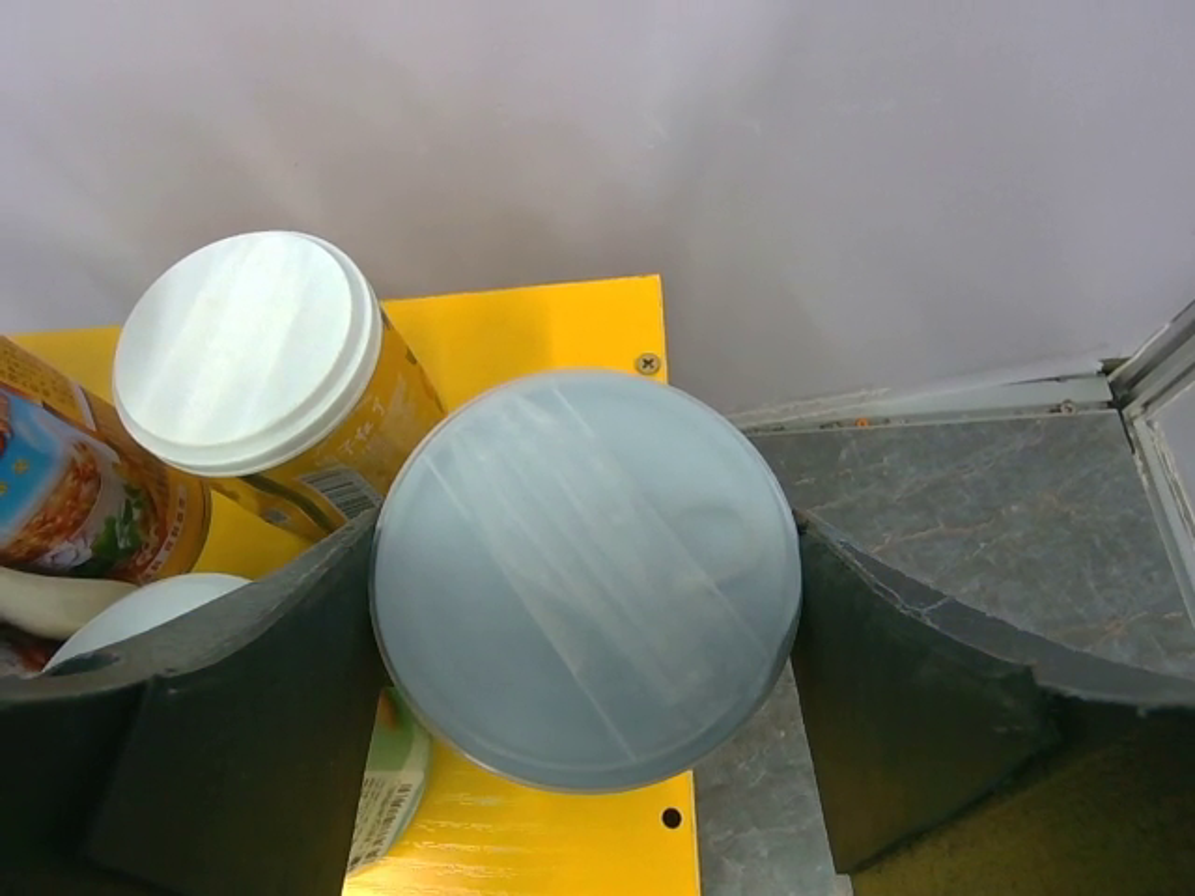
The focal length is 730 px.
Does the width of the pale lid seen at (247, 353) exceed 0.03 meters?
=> yep
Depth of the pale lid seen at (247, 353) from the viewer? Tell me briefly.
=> Roughly 0.171 meters from the viewpoint.
